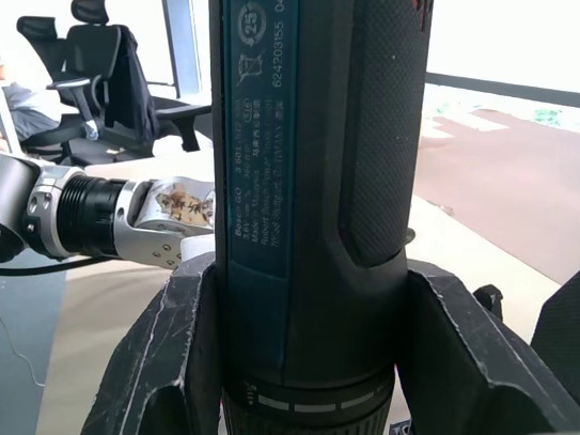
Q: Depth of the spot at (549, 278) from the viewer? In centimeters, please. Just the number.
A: 35.6
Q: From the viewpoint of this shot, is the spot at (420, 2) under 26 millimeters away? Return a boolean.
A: False
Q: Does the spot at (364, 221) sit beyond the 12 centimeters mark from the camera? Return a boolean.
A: False
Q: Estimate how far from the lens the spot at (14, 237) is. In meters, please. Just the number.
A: 0.277
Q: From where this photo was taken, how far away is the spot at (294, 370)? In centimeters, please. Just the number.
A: 7.5
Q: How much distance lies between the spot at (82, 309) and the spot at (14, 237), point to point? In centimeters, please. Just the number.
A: 8.0
